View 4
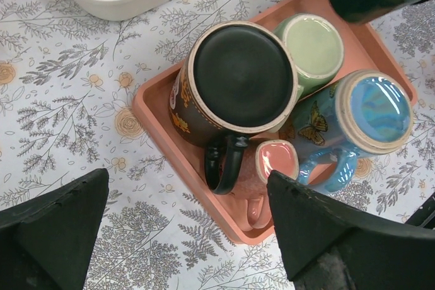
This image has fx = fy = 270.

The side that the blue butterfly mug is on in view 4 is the right.
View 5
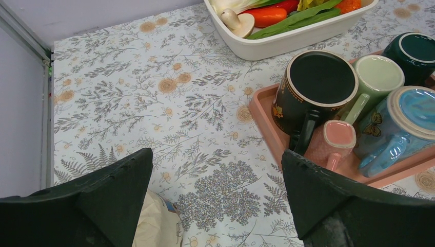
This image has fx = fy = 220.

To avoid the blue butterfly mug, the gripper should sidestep left.
